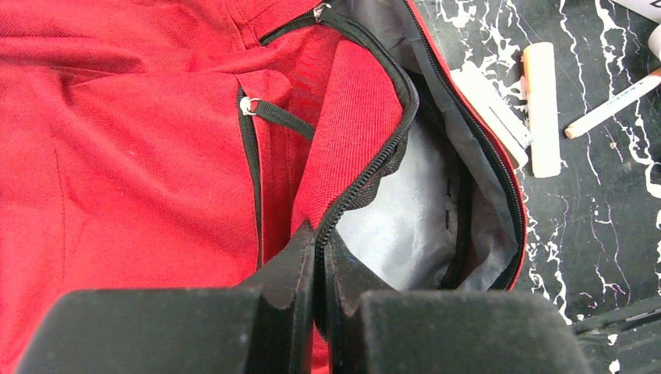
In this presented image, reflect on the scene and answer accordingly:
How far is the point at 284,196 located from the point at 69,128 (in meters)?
0.159

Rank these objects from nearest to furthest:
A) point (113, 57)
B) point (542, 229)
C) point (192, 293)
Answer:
point (192, 293) → point (113, 57) → point (542, 229)

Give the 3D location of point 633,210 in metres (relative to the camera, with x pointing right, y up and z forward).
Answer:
(0.302, -0.020, 0.325)

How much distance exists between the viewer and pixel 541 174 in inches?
12.27

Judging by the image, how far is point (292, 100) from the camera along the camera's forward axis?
0.250m

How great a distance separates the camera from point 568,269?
1.078ft

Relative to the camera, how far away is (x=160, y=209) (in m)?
0.243

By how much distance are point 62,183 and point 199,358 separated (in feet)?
0.919

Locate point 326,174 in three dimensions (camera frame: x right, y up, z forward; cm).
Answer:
(0.1, 0.7, 14.7)

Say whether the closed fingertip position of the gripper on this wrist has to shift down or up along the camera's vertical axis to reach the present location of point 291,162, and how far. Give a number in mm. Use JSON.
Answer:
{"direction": "up", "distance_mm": 38}

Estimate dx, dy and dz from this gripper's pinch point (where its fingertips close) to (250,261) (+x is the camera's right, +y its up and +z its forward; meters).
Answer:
(-0.052, -0.035, 0.100)

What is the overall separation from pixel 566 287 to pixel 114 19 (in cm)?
45.4

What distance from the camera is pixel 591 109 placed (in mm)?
312

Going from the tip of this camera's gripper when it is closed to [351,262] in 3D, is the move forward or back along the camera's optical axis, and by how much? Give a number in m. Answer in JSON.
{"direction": "back", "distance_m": 0.054}

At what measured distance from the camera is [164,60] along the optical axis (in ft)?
0.792

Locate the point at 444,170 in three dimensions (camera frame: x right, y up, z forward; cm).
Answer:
(10.4, 1.7, 29.1)

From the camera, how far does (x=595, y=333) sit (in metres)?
0.339

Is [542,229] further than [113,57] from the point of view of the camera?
Yes

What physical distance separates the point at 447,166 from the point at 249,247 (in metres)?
0.179

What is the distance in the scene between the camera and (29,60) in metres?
0.230

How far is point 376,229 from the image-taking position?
0.919 feet

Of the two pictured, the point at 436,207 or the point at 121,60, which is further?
the point at 436,207

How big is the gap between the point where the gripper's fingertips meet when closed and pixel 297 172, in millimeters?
104

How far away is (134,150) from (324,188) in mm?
168

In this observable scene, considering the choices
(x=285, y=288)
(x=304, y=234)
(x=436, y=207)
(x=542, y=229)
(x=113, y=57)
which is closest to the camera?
(x=285, y=288)

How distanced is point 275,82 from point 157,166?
0.103 meters
